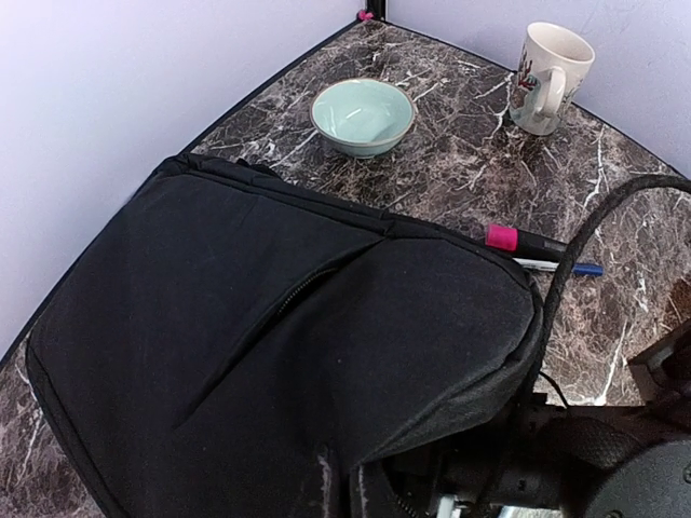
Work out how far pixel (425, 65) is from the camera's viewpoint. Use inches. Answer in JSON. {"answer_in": 20.8}
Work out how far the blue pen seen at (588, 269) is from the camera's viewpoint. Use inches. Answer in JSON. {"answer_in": 13.7}
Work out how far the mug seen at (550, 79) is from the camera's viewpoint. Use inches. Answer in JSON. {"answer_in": 13.6}
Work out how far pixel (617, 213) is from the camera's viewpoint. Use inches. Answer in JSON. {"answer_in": 15.2}
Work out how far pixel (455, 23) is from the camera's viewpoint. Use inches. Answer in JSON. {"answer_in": 22.9}
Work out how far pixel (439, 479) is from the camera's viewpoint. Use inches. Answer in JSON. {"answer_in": 5.6}
